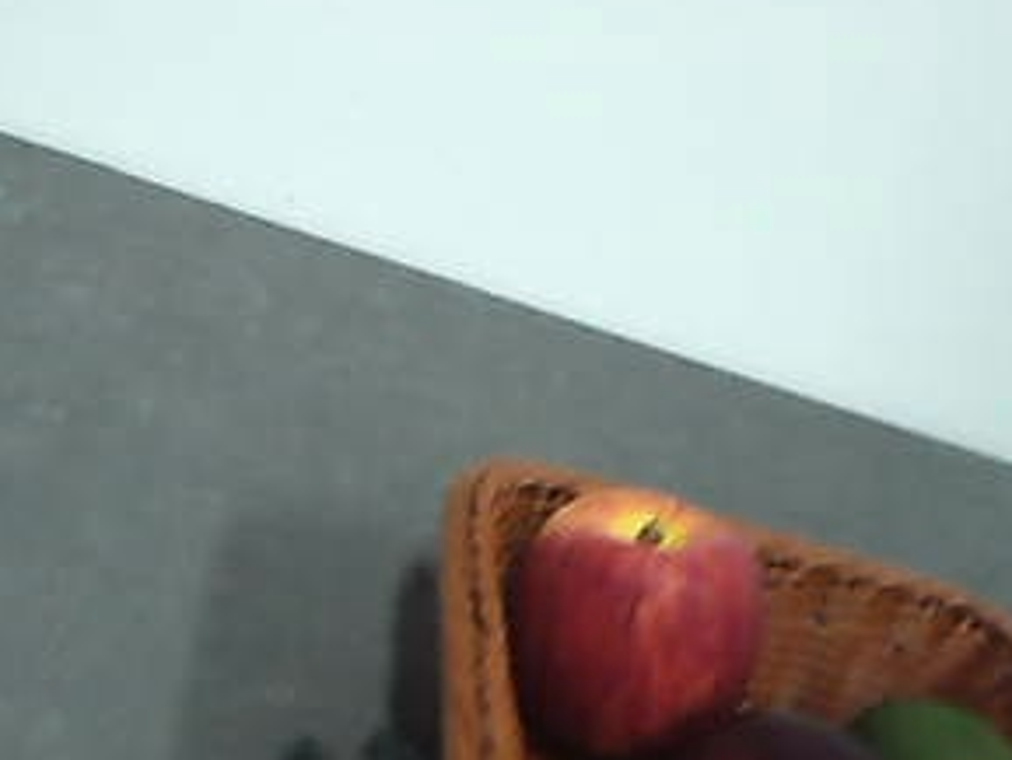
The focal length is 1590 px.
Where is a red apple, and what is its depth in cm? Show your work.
Location: (639, 618)
Opposite edges: (637, 492), (637, 754)
Apparent size = 754 - 492 = 262 px
Actual size ≈ 7.4 cm
Distance = focal length × actual size / apparent size = 1590 × 7.4 / 262 = 44.9 cm
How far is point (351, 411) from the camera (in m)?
0.620
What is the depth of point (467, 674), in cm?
38.1
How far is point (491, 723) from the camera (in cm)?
36.3
